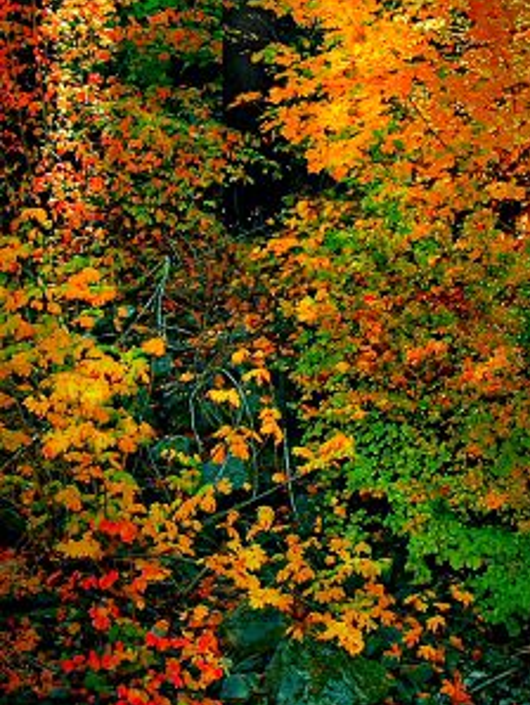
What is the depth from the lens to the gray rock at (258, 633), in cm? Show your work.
Opposite edges: (223, 628), (284, 628)
Physical size parallel to the image plane ≈ 36.9 cm
Size in pixels = 284 - 223 = 61 px
Focal length ≈ 1020 px
Distance = focal length * physical size / size in pixels = 1020 * 36.9 / 61 = 617.0 cm
